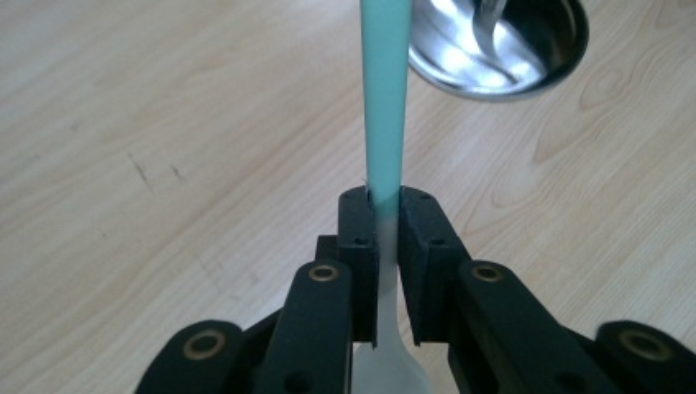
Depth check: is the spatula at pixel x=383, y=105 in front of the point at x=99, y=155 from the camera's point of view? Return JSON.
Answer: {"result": true}
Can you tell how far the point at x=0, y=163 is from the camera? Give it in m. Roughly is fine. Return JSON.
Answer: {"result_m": 0.27}
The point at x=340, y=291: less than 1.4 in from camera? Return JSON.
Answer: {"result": false}
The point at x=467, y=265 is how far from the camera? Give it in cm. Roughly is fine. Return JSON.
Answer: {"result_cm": 7}
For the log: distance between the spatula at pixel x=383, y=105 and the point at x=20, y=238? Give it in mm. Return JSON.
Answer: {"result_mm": 292}
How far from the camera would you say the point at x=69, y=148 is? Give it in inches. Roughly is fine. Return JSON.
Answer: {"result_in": 11}
